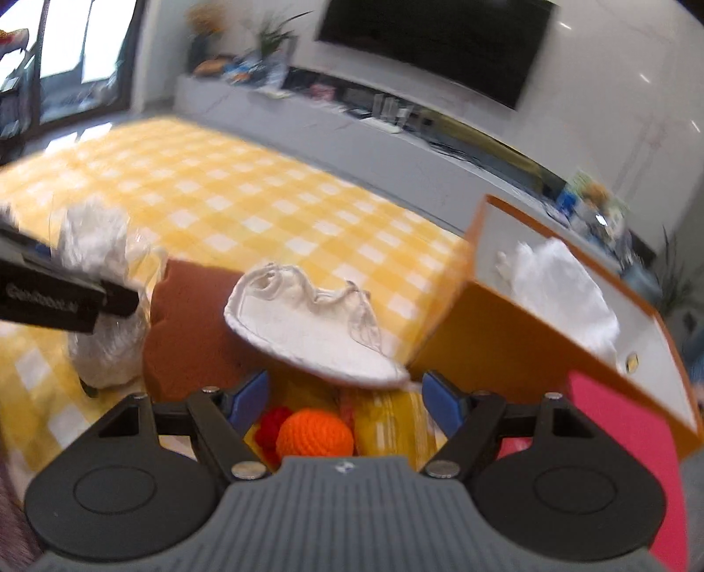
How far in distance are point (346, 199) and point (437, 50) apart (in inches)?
56.61

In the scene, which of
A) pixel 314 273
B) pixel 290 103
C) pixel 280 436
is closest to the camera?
pixel 280 436

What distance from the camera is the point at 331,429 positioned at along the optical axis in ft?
0.532

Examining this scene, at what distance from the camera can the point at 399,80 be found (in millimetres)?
1530

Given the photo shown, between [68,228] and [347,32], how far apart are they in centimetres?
191.8

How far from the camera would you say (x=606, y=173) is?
1.248 meters

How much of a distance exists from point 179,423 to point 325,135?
1.798 m

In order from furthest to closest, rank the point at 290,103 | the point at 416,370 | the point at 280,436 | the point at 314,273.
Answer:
the point at 290,103 → the point at 314,273 → the point at 416,370 → the point at 280,436

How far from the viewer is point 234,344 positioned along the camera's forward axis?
7.58 inches

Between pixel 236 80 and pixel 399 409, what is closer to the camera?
pixel 399 409

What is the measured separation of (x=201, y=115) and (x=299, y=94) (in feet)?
2.441

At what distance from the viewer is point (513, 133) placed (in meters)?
1.413

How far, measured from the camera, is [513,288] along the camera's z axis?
294 millimetres

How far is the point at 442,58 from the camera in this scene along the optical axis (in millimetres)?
1286

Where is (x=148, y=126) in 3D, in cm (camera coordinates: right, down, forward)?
(-42.0, -36.1, 53.0)

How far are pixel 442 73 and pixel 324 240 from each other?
1523 millimetres

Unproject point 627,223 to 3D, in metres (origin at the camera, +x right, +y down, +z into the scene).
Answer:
(1.528, -0.406, 1.287)

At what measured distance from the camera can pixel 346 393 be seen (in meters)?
0.189

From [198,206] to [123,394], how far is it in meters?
0.250

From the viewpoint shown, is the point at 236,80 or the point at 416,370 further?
the point at 236,80

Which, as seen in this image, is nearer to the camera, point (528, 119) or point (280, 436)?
point (280, 436)

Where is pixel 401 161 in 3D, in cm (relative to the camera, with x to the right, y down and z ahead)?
(26.4, -67.7, 153.3)

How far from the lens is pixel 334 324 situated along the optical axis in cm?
25.7
